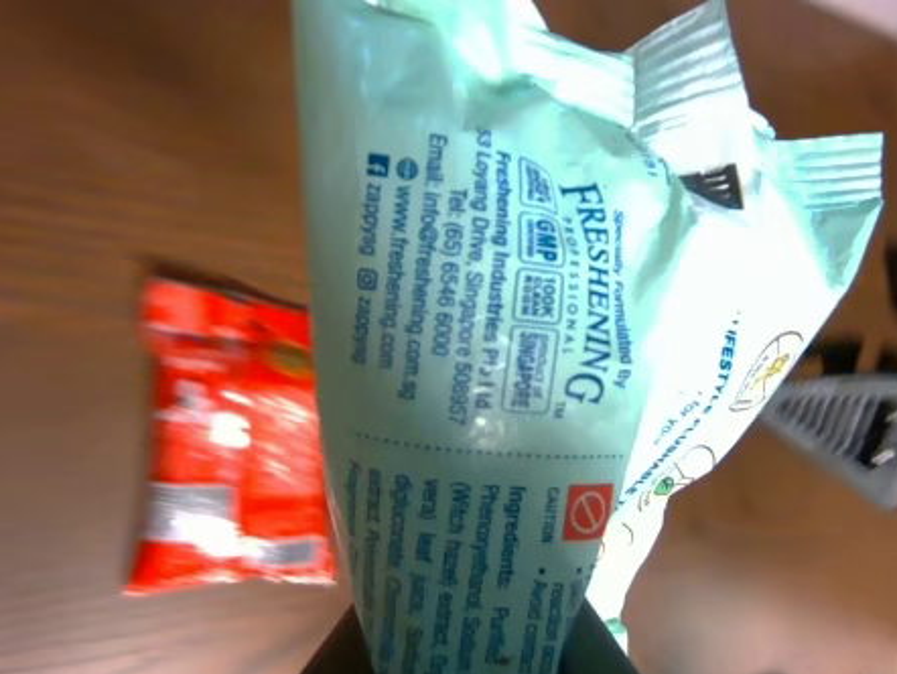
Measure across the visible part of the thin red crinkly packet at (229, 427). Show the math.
Real span ≈ 16.3 cm
Edge pixels: (229, 289), (229, 581)
Apparent span = 581 − 289 = 292 px
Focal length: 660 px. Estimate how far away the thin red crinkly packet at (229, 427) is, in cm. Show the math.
Distance from the camera = focal length × real span / apparent span = 660 × 16.3 / 292 = 36.8 cm
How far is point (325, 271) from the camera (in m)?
0.066
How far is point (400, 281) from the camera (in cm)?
6.3
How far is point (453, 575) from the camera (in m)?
0.063
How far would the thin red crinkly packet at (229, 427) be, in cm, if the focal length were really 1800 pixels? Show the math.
Distance from the camera = focal length × real span / apparent span = 1800 × 16.3 / 292 = 100.5 cm
